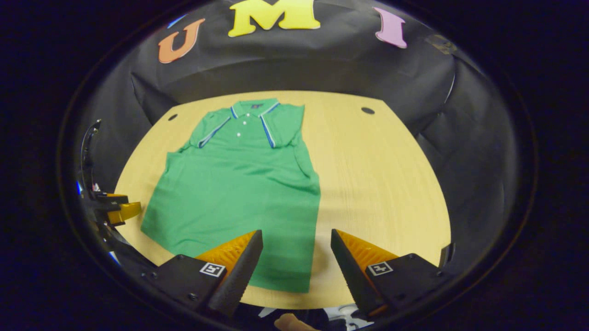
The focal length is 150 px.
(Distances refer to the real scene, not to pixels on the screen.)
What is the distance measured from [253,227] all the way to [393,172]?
12.55 inches

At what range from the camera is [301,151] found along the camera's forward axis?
32.2cm

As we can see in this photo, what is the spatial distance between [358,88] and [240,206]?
2.186 feet

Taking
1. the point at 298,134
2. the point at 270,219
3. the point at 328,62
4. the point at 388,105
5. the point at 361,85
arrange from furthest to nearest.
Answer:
the point at 388,105, the point at 361,85, the point at 328,62, the point at 298,134, the point at 270,219

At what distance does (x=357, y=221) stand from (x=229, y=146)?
334 mm

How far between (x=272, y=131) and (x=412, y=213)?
1.304 ft

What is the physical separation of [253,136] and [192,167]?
0.177m

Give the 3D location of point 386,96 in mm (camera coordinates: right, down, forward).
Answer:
(430, -386, 515)

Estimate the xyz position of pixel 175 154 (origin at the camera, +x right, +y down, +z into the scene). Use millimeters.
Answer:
(-329, -46, 309)

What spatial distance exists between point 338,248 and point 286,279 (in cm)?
13.0

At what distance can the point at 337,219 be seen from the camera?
229mm

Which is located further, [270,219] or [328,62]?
[328,62]

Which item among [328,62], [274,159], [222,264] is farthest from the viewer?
[328,62]

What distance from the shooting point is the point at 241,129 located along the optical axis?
38.5 centimetres

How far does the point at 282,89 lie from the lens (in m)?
0.557

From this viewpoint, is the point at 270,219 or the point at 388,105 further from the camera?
the point at 388,105

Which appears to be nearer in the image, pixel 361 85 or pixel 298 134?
pixel 298 134

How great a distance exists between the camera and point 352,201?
9.81 inches

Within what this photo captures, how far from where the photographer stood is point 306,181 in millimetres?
273

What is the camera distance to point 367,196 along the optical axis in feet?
0.834

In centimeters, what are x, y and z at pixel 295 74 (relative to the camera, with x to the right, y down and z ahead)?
(0.3, -43.4, 48.4)

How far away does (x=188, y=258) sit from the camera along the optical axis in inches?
2.49

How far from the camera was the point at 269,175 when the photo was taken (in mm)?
280
